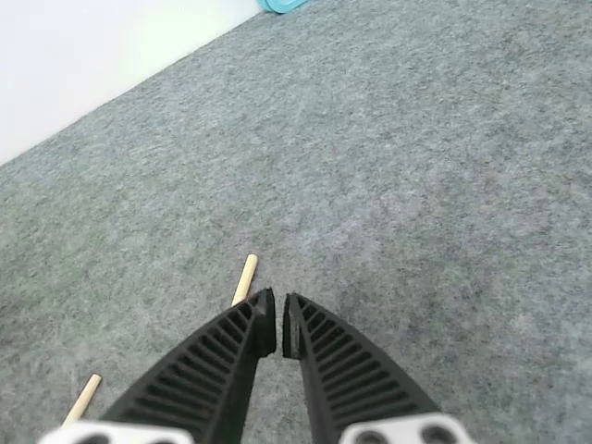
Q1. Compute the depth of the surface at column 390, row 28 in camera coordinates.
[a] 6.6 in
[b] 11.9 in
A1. [b]

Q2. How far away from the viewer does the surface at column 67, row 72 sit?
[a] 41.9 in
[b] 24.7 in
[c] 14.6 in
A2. [c]

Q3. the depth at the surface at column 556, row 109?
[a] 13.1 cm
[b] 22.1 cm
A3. [b]

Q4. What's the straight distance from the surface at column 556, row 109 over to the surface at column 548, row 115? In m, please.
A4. 0.006 m

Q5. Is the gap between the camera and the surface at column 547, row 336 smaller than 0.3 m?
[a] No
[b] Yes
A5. [b]

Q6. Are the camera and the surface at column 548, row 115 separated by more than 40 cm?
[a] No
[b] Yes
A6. [a]

